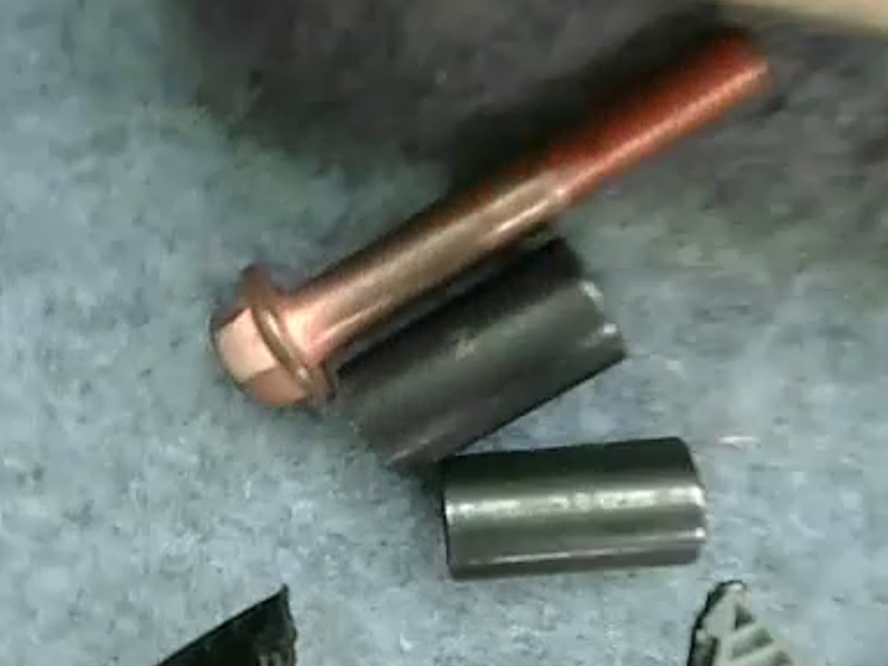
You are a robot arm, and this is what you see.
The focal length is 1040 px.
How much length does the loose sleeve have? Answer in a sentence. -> I make the loose sleeve about 3.4 cm.
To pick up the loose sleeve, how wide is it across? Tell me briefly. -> 1.7 cm
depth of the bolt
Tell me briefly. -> About 12.9 cm.
